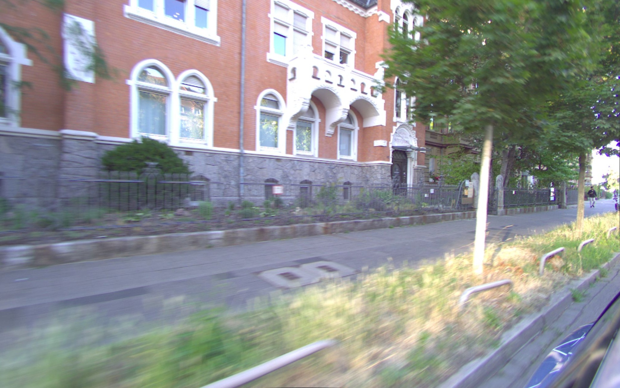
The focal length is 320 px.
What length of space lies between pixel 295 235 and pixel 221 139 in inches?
261

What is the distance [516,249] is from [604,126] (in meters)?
3.80

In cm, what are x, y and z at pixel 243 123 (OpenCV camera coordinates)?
(-259, -268, 1325)

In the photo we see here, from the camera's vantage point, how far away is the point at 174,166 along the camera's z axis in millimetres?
9211

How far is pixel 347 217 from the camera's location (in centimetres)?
958

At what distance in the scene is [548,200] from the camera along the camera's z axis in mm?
21372

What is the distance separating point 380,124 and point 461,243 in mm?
10507

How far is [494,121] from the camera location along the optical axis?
15.7 feet

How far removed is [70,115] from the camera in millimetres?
9148

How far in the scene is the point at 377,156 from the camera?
57.1 feet

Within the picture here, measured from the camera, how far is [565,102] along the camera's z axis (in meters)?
10.1

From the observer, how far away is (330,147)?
54.3ft

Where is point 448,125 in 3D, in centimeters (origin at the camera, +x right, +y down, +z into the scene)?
(203, -88, 455)

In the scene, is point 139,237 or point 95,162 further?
point 95,162

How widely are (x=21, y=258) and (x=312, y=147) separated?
41.5 feet

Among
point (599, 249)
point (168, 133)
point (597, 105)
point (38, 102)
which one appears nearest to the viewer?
point (599, 249)

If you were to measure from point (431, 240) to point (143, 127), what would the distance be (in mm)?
10149

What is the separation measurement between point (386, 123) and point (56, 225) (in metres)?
15.1

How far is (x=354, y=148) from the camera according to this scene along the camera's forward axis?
17.8 meters

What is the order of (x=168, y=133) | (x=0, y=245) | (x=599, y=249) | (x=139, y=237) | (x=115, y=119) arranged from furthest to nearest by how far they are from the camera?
1. (x=168, y=133)
2. (x=115, y=119)
3. (x=599, y=249)
4. (x=139, y=237)
5. (x=0, y=245)

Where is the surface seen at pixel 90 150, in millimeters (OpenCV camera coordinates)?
(-6352, -1124, 9438)

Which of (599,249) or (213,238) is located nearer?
(213,238)

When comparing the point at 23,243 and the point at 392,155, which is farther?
the point at 392,155
